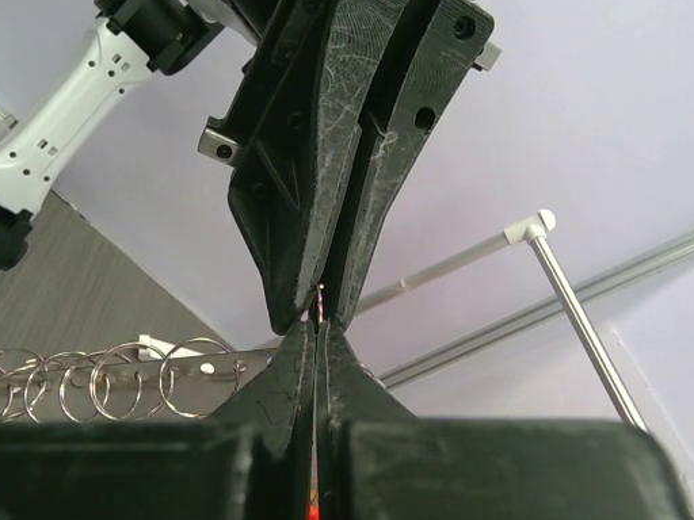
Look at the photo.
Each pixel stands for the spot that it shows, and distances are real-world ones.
For the log: distance between point x=420, y=412 and point x=155, y=7?
Answer: roughly 82.8 cm
Which is further into the scene, point x=420, y=412 or point x=88, y=345?
Answer: It's point x=420, y=412.
Report the depth value at point x=391, y=294.
Answer: Somewhere near 76.3 cm.
Estimate the true distance between point x=304, y=337 and point x=130, y=215.
Answer: The distance is about 80.0 cm.
Which is further off, point x=42, y=153 or point x=304, y=337?
Answer: Point x=42, y=153, it's more distant.
How far from the camera would you say point x=130, y=215 is?
Answer: It's 84.7 cm away.
In this picture, how far from the camera is point x=155, y=7?
Answer: Its depth is about 48.1 cm.
If you measured straight from point x=42, y=153 to point x=391, y=294 with a ruler, what would you get?
Answer: Straight line: 47.0 cm.
